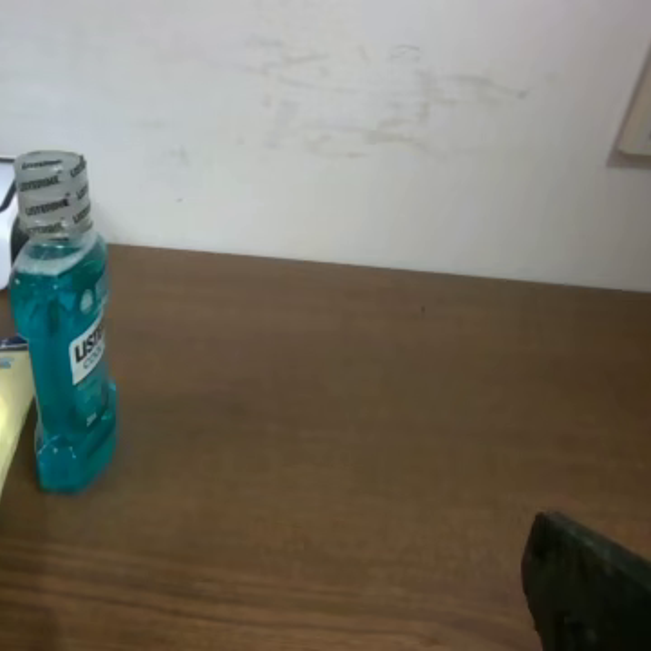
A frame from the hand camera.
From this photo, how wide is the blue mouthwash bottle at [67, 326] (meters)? about 0.043 m
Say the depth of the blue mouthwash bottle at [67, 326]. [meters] about 0.276 m
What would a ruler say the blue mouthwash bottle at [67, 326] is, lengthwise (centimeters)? about 17.8 cm
